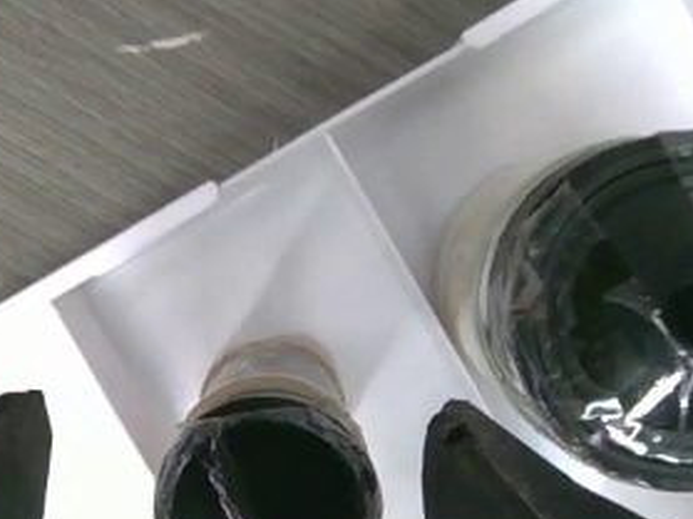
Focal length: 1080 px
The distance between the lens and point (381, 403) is 29.7 cm.
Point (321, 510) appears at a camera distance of 18.7 cm.
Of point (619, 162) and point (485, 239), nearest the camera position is point (619, 162).
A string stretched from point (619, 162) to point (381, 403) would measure 12.9 cm.
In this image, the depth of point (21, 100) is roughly 29.3 cm.
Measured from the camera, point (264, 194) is 29.3 cm away.
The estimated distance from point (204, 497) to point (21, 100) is 15.2 cm.
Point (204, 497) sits 18.6 cm from the camera.
